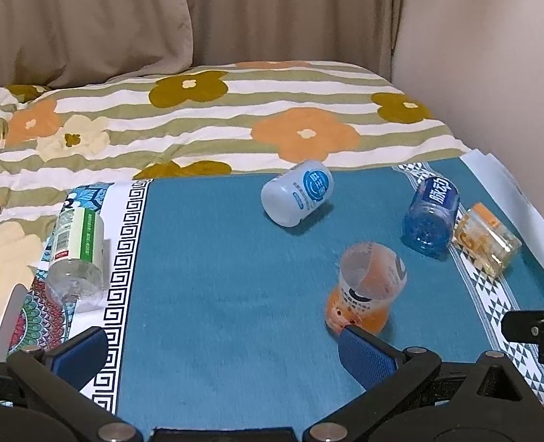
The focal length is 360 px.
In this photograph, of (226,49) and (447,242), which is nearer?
(447,242)

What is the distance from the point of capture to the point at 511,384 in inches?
2.97

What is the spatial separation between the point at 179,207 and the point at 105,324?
189 millimetres

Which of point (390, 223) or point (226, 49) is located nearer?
point (390, 223)

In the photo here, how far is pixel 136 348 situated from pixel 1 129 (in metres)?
1.204

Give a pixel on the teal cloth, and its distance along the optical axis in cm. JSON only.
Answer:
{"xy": [230, 278], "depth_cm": 38.6}

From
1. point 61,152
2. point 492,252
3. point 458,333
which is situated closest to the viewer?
point 458,333

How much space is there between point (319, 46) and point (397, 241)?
1.332m

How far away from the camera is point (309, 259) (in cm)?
41.1

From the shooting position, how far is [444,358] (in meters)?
0.321

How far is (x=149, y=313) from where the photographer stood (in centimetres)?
34.7

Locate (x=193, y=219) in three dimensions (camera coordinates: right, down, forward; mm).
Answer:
(-99, -3, 451)

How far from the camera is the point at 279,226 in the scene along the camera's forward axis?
448 mm

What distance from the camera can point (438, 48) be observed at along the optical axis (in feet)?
3.748

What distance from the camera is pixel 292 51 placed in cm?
148.6

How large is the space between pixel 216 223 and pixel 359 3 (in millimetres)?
1430

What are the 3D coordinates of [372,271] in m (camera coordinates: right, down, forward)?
(0.084, 0.040, 0.288)

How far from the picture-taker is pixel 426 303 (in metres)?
0.370
